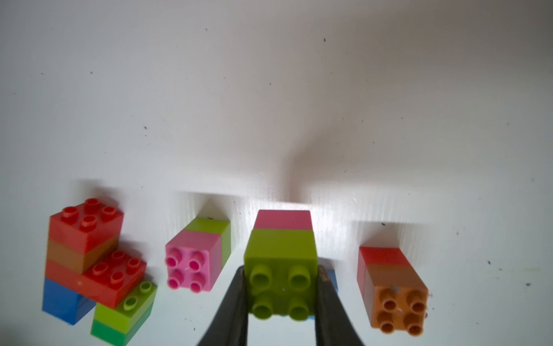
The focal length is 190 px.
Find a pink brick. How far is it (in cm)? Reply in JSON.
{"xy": [283, 219], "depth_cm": 11.0}
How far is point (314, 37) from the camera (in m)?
0.126
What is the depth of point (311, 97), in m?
0.134
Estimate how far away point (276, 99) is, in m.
0.137
